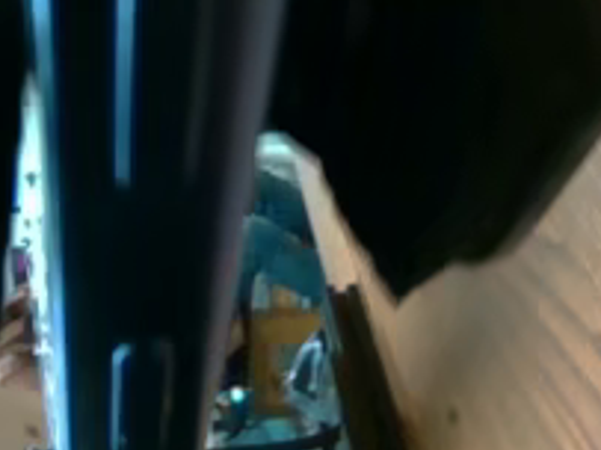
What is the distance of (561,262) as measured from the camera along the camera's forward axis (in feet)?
0.99

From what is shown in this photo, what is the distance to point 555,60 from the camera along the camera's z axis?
4.6cm

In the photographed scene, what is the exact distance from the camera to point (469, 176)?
0.05m

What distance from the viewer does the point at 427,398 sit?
1.407 ft

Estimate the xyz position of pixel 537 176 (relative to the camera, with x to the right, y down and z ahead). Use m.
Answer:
(0.011, -0.002, 0.049)

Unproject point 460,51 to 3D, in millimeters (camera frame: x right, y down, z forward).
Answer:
(8, -9, 49)

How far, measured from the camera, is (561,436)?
0.31 meters

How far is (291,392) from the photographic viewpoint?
22.08 inches

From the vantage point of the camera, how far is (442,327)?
1.334 feet

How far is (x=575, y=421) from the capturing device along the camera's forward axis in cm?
30.3

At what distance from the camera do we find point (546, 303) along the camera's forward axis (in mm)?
314
